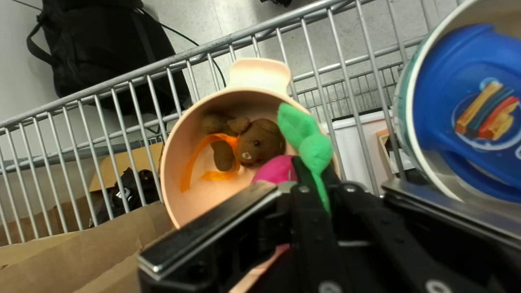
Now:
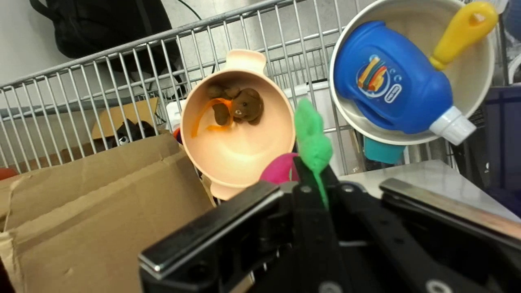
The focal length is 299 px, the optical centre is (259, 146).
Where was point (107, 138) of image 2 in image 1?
[108, 189]
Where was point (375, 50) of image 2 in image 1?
[490, 69]
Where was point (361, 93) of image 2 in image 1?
[462, 143]
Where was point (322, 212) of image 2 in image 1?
on the gripper
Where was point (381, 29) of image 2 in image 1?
[492, 37]
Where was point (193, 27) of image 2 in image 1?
[188, 56]
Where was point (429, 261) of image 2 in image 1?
on the gripper
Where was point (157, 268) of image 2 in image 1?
on the gripper
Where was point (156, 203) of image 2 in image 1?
out of view
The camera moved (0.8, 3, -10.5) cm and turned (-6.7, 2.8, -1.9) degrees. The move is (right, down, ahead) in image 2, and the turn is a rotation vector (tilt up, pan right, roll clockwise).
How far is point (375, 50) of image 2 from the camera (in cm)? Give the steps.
In image 1: (490, 69)
Lens distortion: small
Corrected for the turn = (490, 69) rotated by (6.7, -2.8, 1.9) degrees = (478, 42)
Shift in x = 478 − 375 = 103 px
Pixels from centre = 478 − 259 = 219 px
Depth = (focal length × move right − pixels from centre × move ahead) ÷ shift = (299 × 0.8 − 219 × (-10.5)) ÷ 103 = (239.2 − (-2299.5)) ÷ 103 = 2538.7 ÷ 103 = 24.6 cm
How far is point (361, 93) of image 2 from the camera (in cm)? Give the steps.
In image 1: (462, 143)
Lens distortion: small
Corrected for the turn = (462, 143) rotated by (6.7, -2.8, 1.9) degrees = (443, 115)
Shift in x = 443 − 361 = 82 px
Pixels from centre = 443 − 259 = 184 px
Depth = (focal length × move right − pixels from centre × move ahead) ÷ shift = (299 × 0.8 − 184 × (-10.5)) ÷ 82 = (239.2 − (-1932)) ÷ 82 = 2171.2 ÷ 82 = 26.5 cm
